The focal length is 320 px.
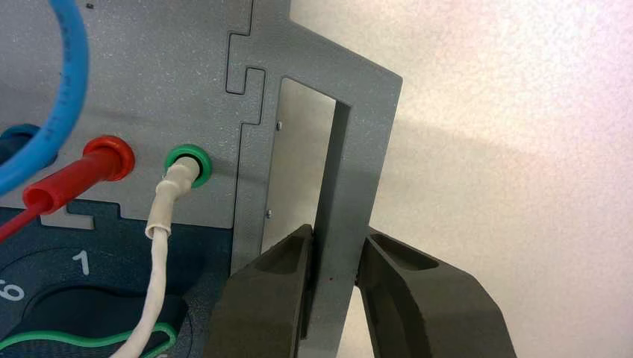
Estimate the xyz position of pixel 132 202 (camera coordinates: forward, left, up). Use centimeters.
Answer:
(10.3, 5.8, -0.7)

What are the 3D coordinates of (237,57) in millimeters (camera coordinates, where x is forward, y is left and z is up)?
(89, 21, 35)

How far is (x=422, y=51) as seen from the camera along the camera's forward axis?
0.18 m

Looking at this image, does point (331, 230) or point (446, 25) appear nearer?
point (331, 230)

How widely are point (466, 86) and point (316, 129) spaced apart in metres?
0.09

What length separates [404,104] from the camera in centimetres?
18.8

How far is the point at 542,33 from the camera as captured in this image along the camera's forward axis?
0.18 m

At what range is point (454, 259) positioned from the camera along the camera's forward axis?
0.23 m

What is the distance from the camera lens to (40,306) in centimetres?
10.4

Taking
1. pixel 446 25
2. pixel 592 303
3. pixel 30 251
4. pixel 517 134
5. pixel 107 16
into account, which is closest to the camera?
pixel 107 16

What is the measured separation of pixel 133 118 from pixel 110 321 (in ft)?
0.22

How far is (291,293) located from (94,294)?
0.08 metres

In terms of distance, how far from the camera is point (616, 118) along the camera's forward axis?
0.666 feet

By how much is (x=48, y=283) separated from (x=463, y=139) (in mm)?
217

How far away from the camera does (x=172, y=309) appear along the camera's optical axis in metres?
0.10

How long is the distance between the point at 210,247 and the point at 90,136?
0.167 ft

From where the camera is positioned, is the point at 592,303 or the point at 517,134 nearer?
the point at 517,134

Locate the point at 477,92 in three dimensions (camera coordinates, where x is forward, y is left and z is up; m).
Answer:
(0.189, -0.099, 0.053)

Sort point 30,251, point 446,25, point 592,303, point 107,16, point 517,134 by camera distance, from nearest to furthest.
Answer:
1. point 107,16
2. point 30,251
3. point 446,25
4. point 517,134
5. point 592,303

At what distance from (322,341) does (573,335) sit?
269 millimetres

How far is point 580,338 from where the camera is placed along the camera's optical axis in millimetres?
272

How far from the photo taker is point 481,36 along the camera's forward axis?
178 mm
